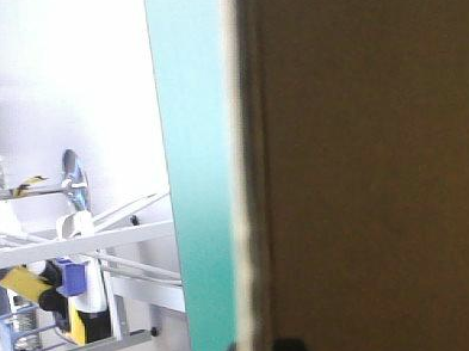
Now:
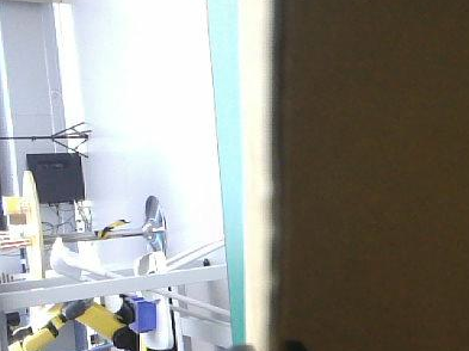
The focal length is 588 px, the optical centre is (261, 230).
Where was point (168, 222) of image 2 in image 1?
[90, 177]
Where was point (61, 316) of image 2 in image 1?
out of view
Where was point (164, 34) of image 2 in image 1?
out of view
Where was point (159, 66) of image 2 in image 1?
[66, 7]
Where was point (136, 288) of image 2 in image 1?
[62, 252]
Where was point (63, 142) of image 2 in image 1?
out of view
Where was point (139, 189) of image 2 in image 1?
[53, 141]
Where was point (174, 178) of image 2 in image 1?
[93, 129]
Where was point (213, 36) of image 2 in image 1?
out of view
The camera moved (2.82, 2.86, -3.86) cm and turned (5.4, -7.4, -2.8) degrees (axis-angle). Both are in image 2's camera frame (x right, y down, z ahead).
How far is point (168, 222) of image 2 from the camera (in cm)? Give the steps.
In image 1: (90, 177)
Lens distortion: small
Without the rotation = (90, 177) rotated by (-5.4, 7.4, 2.8) degrees = (172, 227)
Shift in y = 227 − 222 = 5 px, too small to triangulate
Depth ≈ 378.5 cm
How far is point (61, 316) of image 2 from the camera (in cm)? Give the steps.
In image 1: out of view, so can't triangulate
Depth ≈ 350.3 cm
